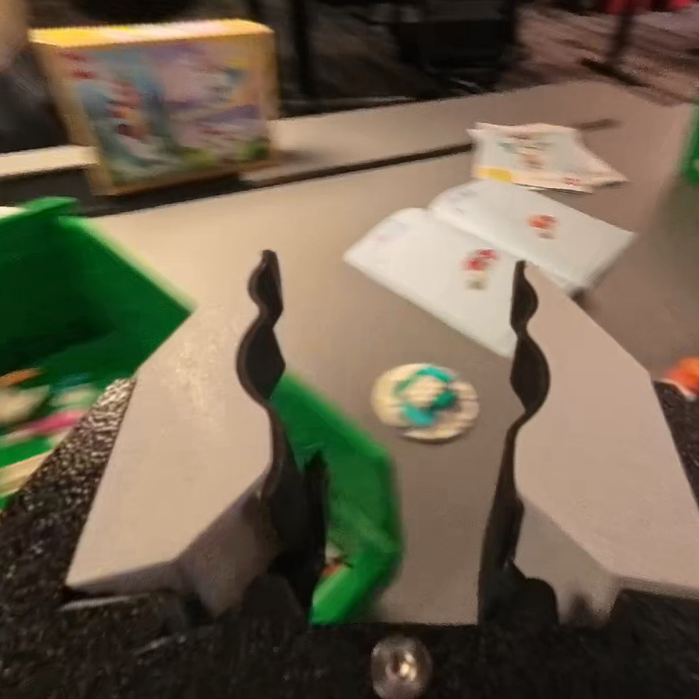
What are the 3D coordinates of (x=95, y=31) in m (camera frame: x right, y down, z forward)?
(-0.227, -0.291, 0.467)

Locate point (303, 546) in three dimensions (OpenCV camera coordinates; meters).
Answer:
(-0.019, 0.090, 0.248)

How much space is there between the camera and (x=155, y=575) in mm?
66

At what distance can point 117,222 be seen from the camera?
50.4cm

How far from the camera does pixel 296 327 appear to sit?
402 millimetres

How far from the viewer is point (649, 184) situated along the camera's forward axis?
0.572 m

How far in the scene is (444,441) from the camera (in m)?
0.326

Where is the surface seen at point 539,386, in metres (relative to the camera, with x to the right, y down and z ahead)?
(0.036, 0.006, 0.092)

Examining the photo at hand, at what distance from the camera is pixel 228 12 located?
3.918m

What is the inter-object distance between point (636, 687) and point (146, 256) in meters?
0.479

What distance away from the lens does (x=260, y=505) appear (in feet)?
0.240

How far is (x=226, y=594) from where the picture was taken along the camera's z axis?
0.072 metres

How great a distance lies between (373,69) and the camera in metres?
3.137
